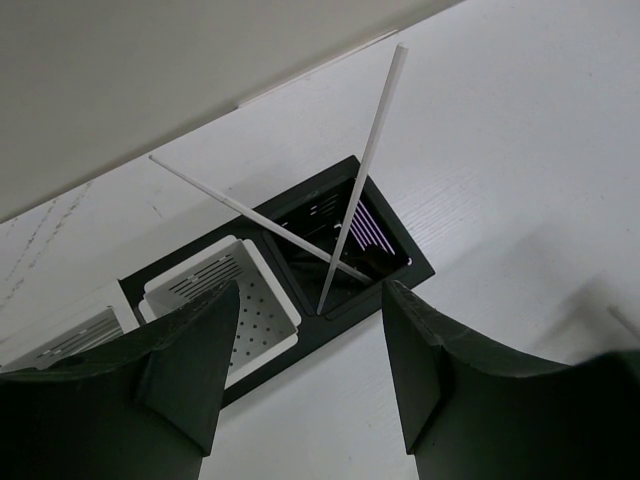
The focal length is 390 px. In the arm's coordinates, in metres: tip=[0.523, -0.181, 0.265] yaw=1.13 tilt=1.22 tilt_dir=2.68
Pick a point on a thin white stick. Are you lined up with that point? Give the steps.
Thin white stick: at (401, 50)
Where the gripper would land, going straight down: (304, 325)
Error right in the image ≈ 0.055 m
Error up in the image ≈ 0.153 m
Image right, in the arm's axes = (cos(yaw), sin(yaw)) = (cos(1.13), sin(1.13)) = (0.427, 0.904)
Image up, in the arm's axes = (-sin(yaw), cos(yaw)) = (-0.904, 0.427)
Move = error right × image right + error up × image up = 0.055 × (0.427, 0.904) + 0.153 × (-0.904, 0.427) = (-0.115, 0.115) m
Target = tip + move = (0.523, -0.181) + (-0.115, 0.115) = (0.408, -0.066) m
Length of the move = √((-0.115)² + 0.115²) = 0.163 m
Lined up (within 0.02 m)? 0.163 ≥ 0.02, so no
